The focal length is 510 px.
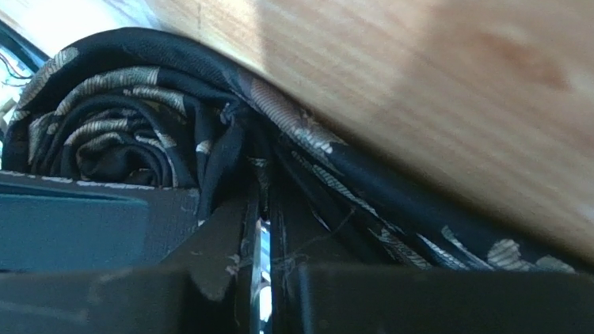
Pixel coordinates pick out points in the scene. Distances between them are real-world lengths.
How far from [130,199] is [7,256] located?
0.102 ft

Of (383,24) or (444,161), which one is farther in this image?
(444,161)

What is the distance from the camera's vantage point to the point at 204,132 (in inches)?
4.67

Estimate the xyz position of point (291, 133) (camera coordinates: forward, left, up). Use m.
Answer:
(0.105, 0.001, 0.007)

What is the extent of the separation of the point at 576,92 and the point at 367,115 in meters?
0.040

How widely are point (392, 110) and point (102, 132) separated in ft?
0.276

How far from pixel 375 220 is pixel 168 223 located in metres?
0.046

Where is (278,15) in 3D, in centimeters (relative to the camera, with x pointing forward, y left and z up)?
(7.7, 0.3, 2.3)

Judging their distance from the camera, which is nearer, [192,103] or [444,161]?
[444,161]

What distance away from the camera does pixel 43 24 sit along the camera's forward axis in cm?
25.3

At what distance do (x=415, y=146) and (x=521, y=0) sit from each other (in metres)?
0.042

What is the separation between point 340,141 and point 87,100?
7.2 centimetres

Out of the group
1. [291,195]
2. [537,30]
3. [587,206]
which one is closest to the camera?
[537,30]

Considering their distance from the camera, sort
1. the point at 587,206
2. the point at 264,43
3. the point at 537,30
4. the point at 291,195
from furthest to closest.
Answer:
the point at 291,195
the point at 264,43
the point at 587,206
the point at 537,30

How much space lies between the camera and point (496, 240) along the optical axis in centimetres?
8.8

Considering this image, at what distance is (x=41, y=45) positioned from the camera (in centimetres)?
33.9

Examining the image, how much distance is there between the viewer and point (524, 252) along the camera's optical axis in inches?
3.38

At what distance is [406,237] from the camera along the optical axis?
0.103 metres

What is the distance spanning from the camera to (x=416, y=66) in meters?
0.065

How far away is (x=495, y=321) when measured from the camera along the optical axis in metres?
0.034

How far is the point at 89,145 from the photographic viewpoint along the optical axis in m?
0.134

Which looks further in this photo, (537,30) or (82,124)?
(82,124)

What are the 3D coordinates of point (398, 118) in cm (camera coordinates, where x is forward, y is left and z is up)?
(8.1, -1.6, 0.8)
